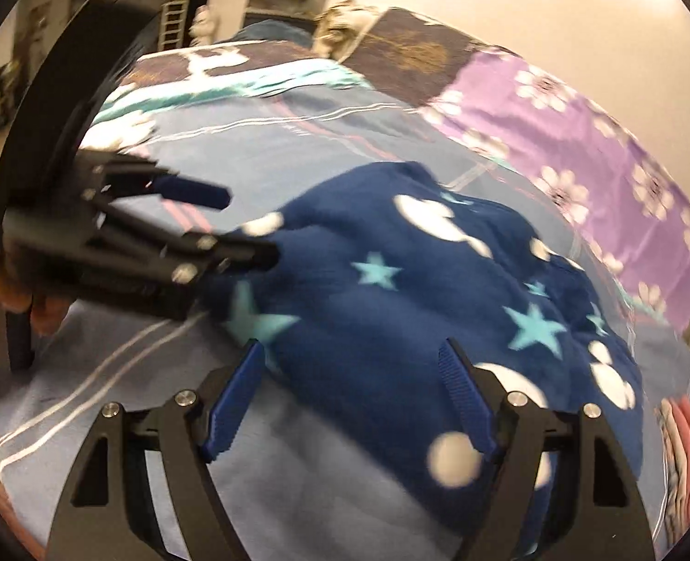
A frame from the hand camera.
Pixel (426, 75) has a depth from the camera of 0.896 meters.
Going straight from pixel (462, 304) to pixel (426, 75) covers 1.148 meters.
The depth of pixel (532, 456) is 0.047 meters.
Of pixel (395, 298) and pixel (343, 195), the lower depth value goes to pixel (395, 298).
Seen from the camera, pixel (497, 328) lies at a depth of 0.166 meters.
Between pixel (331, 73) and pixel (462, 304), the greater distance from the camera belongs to pixel (331, 73).
